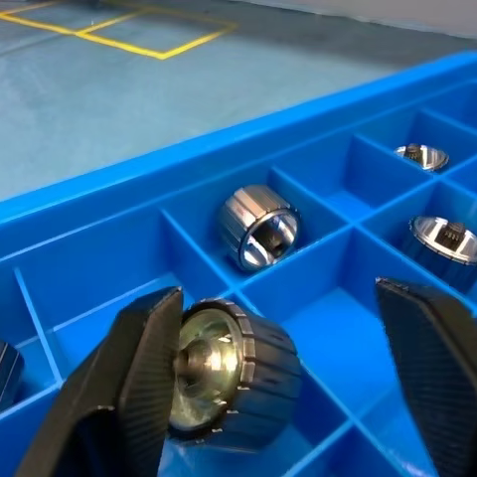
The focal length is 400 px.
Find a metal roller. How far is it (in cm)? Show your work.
Location: (237, 365)
Edge pixels: (227, 447), (246, 312)
Size in the image = sqrt((246 - 227)**2 + (447 - 312)**2) = 136 px
Real size ~ 3.6 cm
Distance from the camera = focal length * real size / size in the image = 400 * 3.6 / 136 = 10.6 cm
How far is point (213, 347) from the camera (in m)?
0.105
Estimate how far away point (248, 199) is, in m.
0.180
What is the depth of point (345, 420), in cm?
11.3
